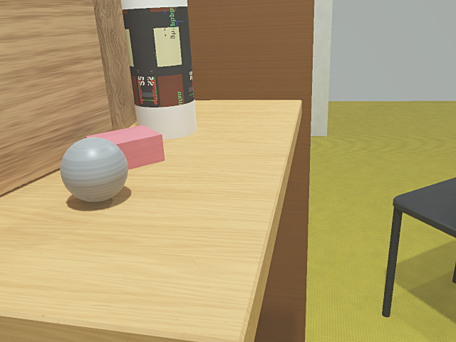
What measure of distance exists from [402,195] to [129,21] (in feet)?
3.712

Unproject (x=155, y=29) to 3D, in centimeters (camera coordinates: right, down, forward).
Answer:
(-8.0, -15.7, 45.3)

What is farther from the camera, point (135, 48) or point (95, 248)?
point (135, 48)

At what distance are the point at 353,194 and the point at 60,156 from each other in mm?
2211

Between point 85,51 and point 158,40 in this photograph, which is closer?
point 85,51

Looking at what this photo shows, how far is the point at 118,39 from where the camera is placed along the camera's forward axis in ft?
1.724

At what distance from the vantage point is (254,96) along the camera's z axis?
94.7 centimetres

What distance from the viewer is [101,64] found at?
0.452 m

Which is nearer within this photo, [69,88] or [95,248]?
[95,248]

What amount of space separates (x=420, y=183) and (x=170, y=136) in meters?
2.383

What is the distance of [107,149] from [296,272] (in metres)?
0.876

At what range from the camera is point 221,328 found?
0.647 feet

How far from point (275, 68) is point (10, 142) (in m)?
0.661

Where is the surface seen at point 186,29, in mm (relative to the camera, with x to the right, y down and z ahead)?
(-49, -165, 477)

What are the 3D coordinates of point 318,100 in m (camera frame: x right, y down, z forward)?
(0.755, -0.588, 3.415)

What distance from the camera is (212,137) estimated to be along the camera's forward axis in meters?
0.497

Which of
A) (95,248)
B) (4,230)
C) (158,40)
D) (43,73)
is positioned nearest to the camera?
(95,248)

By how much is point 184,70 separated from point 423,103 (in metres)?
4.597

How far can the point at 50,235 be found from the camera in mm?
290

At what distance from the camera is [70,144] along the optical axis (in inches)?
16.67

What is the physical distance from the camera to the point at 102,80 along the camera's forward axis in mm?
457

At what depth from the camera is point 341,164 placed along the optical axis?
2.886m

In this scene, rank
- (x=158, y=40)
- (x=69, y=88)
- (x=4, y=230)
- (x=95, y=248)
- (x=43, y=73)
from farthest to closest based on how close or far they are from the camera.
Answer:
(x=158, y=40), (x=69, y=88), (x=43, y=73), (x=4, y=230), (x=95, y=248)
